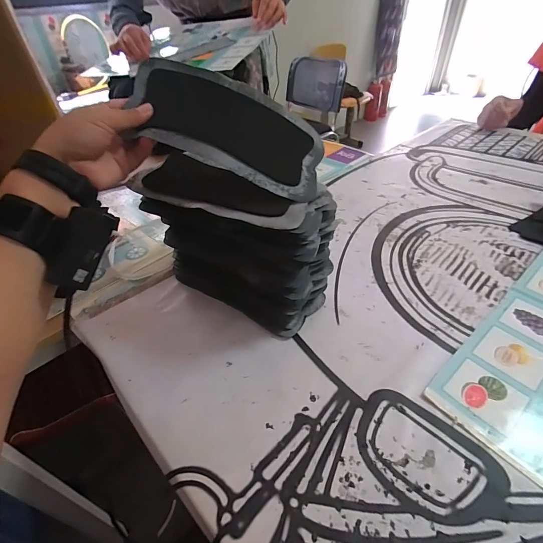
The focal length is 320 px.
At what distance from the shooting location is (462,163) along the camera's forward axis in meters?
0.807

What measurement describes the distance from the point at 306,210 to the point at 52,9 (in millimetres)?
1874

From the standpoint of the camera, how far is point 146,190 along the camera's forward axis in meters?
0.381

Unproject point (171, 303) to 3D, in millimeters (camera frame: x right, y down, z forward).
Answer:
(-148, 48, 477)

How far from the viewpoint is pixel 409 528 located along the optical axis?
271 mm

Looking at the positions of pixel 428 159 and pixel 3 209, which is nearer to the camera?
pixel 3 209

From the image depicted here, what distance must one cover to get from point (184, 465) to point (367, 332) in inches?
10.35

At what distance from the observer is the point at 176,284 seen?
509 mm

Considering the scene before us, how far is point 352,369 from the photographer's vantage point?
38.4 cm

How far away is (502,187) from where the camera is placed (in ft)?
2.337

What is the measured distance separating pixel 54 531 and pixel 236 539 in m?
0.794

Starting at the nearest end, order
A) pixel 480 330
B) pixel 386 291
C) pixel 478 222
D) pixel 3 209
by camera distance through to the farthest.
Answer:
pixel 3 209, pixel 480 330, pixel 386 291, pixel 478 222

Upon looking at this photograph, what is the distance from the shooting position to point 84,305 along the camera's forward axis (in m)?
0.479

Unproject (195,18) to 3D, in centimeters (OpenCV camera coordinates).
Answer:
(-26.0, -86.7, 110.7)

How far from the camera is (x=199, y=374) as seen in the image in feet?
1.274

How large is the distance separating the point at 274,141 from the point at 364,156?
590 millimetres

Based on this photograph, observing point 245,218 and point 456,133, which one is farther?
point 456,133

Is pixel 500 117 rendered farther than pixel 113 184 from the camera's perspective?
Yes

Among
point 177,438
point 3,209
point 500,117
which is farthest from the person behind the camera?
point 500,117

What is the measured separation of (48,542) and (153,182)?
908 mm

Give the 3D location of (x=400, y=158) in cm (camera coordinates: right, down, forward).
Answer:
(33.4, -29.3, 83.6)

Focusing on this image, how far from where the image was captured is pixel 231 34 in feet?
3.039

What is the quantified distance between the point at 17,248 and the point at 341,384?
34.0 cm
